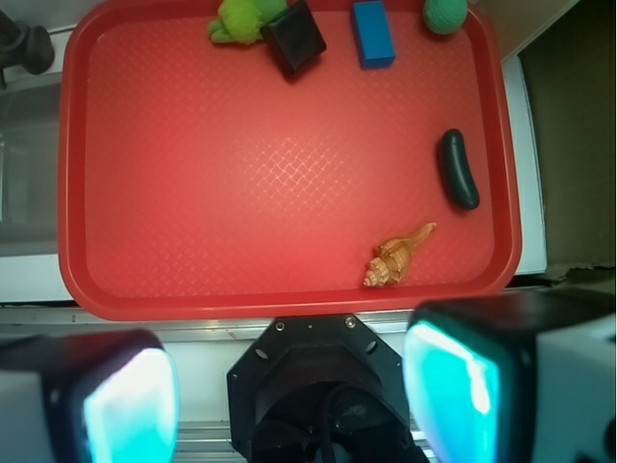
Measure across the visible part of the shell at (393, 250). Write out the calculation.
Real size: about 2.8 cm
Endpoints: (381, 243), (410, 261)
Size in the image = sqrt((410 - 381)^2 + (261 - 243)^2) = 34 px
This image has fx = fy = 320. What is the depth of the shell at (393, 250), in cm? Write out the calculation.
Distance from the camera = focal length * real size / size in the image = 320 * 2.8 / 34 = 26.4 cm
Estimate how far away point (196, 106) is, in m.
0.289
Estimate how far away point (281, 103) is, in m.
0.292
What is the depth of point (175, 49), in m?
0.291
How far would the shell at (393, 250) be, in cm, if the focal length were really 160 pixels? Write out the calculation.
Distance from the camera = focal length * real size / size in the image = 160 * 2.8 / 34 = 13.2 cm
